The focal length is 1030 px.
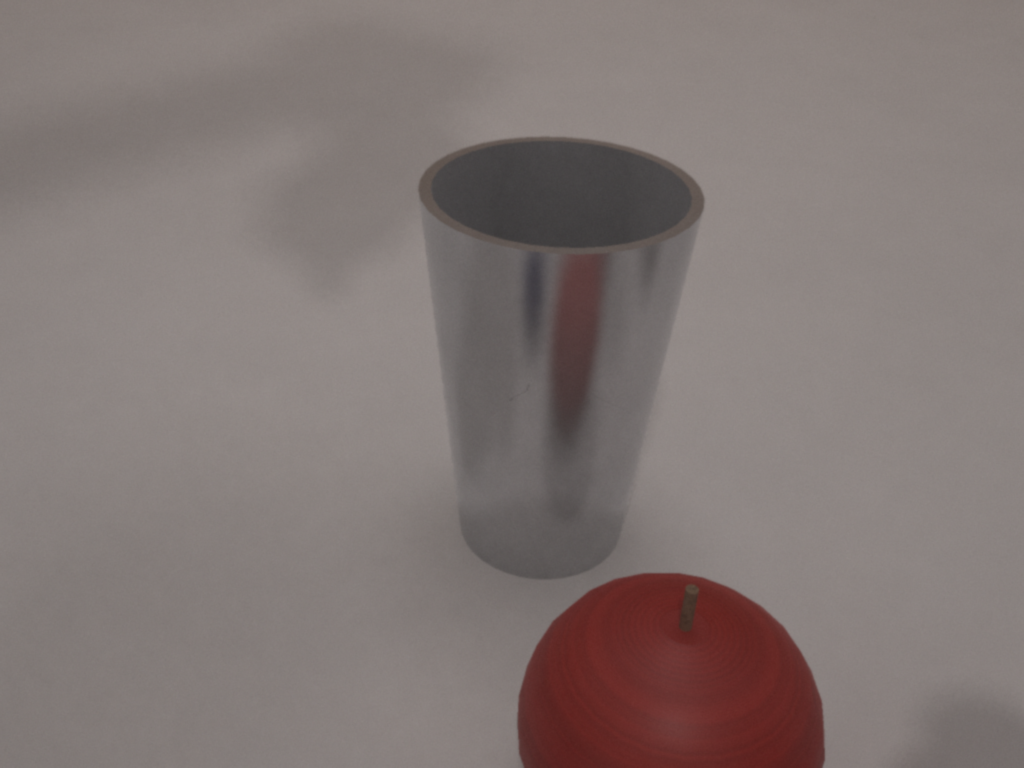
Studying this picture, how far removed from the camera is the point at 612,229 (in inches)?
11.08

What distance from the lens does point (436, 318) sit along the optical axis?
0.258 m

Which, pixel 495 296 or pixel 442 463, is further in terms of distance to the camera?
pixel 442 463

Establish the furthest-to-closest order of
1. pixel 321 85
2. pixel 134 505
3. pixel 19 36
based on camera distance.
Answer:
pixel 19 36 → pixel 321 85 → pixel 134 505

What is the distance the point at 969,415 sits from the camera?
362mm

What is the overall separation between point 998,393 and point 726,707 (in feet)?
0.780

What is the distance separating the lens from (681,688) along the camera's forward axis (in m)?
0.189

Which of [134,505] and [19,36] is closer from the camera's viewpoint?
[134,505]

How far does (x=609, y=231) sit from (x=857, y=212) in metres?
0.264

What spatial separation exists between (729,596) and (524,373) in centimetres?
7.0

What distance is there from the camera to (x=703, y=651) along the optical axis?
7.66 inches

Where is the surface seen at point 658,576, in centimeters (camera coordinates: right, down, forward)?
(3.1, 4.0, 21.6)

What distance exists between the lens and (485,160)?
27.1 centimetres

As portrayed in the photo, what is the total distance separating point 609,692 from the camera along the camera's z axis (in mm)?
192

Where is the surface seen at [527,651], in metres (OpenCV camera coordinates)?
(0.004, 0.069, 0.268)

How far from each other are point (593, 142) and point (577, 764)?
0.521 feet

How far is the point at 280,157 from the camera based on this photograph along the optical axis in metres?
0.535
